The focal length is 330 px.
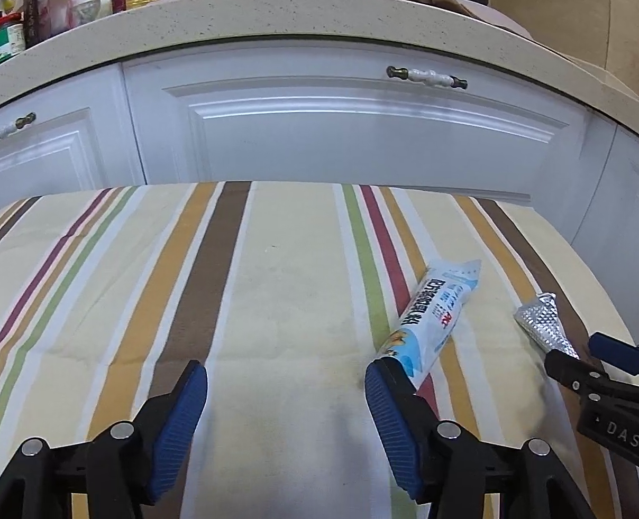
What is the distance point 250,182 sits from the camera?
343 mm

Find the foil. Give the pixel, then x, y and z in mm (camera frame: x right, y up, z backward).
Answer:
(543, 323), at (159, -40, -188)

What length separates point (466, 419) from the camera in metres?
0.150

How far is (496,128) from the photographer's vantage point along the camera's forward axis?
1.463ft

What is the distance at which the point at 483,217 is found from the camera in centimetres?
31.8

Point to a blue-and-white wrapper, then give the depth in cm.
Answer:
[437,325], 16.7 cm

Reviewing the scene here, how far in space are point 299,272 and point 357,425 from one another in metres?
0.119

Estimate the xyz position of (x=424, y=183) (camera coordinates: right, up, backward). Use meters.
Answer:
(0.169, 0.122, -0.495)

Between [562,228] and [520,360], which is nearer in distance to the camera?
[520,360]

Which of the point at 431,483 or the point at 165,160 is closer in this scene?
the point at 431,483

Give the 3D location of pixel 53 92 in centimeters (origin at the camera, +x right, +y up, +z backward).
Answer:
(-33.7, 23.2, -27.8)

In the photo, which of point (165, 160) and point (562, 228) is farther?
point (562, 228)

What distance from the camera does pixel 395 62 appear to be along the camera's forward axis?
360 millimetres

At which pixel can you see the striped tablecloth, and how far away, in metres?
(286, 272), 0.233 metres

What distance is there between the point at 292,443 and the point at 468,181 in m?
0.507

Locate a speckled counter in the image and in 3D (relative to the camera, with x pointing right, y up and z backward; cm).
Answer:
(286, 24), at (-2.9, 27.1, -30.3)

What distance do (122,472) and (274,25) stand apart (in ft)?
1.321

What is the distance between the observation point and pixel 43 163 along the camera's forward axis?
332mm

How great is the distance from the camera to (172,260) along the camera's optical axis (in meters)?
0.238

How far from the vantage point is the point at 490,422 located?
0.484 feet

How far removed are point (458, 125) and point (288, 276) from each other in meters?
0.381
